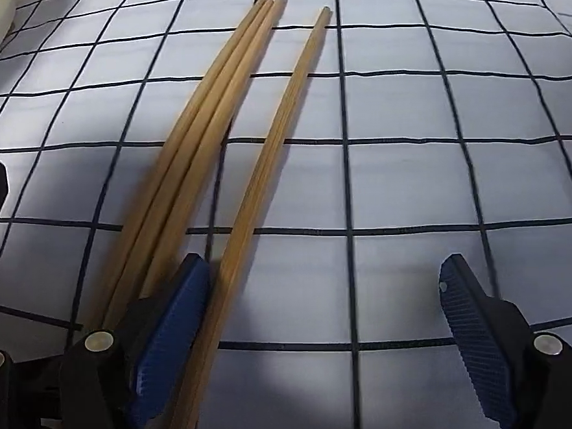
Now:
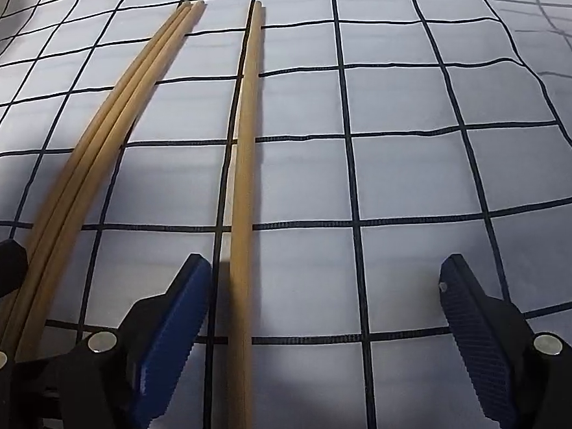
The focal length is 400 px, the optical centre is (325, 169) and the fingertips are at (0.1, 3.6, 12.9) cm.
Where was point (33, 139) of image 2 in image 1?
[105, 130]
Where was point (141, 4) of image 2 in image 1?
out of view
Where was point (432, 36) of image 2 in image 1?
[517, 47]
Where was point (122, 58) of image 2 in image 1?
[202, 47]
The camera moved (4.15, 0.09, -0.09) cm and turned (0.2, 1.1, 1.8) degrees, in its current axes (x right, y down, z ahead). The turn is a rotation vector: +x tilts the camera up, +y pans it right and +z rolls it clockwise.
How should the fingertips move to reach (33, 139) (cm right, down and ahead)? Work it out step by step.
Same point in image 1: (105, 130)
Lens distortion: too large to triangulate
Estimated depth ≈ 15.8 cm
Right of the camera ≈ -14.4 cm
Down from the camera ≈ -1.5 cm
From the fingertips = (right, down, depth) - fingertips = (-14.4, -1.5, 15.8) - (0.1, 3.6, 12.9) = (-14.5, -5.1, 2.9) cm
Between the fingers? no
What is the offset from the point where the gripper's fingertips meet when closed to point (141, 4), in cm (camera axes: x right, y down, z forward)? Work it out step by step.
Same point in image 1: out of view, so can't triangulate
Estimated depth ≈ 22.4 cm
Right of the camera ≈ -12.0 cm
Down from the camera ≈ -10.7 cm
From the fingertips = (right, down, depth) - fingertips = (-12.0, -10.7, 22.4) - (0.1, 3.6, 12.9) = (-12.1, -14.3, 9.5) cm
Between the fingers? no
